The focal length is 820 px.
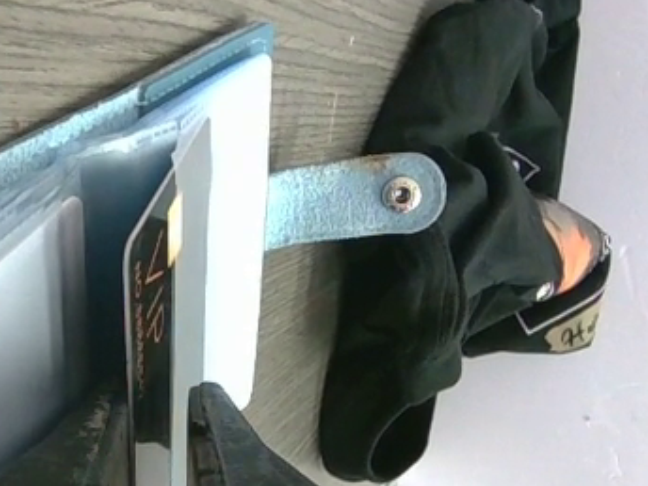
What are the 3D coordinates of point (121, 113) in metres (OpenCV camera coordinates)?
(-0.034, -0.022, 0.134)

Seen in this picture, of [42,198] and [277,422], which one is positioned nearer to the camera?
[42,198]

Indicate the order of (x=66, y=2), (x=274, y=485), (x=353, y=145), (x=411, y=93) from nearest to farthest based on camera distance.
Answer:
1. (x=274, y=485)
2. (x=66, y=2)
3. (x=353, y=145)
4. (x=411, y=93)

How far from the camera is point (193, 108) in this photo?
147 mm

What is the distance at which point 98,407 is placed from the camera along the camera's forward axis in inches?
4.59

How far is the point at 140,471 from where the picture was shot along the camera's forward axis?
135mm

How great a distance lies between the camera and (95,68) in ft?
0.43

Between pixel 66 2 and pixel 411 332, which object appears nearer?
pixel 66 2

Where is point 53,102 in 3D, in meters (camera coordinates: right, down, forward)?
(-0.041, -0.022, 0.121)

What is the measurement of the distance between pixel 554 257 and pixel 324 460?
6.04 inches

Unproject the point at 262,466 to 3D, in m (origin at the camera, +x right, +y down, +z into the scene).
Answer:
(-0.007, 0.027, 0.096)

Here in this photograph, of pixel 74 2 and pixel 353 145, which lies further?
pixel 353 145

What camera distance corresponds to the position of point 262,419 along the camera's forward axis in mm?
276

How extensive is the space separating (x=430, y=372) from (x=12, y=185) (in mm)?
201

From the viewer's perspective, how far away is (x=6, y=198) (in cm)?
10.6

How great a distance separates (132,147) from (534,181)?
20.31 inches

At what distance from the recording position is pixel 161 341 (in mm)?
135

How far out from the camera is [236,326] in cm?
18.7

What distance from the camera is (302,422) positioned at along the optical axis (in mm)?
331

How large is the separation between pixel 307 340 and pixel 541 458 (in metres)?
0.44

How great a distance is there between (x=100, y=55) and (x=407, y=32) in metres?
0.23

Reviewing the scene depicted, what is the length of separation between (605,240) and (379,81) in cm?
32.7

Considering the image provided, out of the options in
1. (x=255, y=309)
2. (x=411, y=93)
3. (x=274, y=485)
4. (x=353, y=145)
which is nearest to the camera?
(x=274, y=485)
